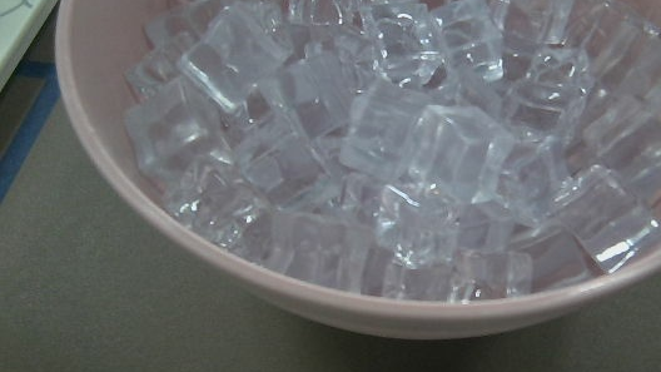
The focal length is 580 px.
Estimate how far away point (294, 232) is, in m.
0.161
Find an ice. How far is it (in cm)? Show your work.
Position in the image: (614, 224)
Endpoints: (580, 241), (634, 194)
Span in pixels = sqrt((634 - 580)**2 + (241 - 194)**2) = 72 px
Actual span ~ 2.0 cm
Distance from the camera = focal length * actual span / span in pixels = 580 * 2.0 / 72 = 16.1 cm
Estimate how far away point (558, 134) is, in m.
0.193
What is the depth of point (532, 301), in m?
0.120
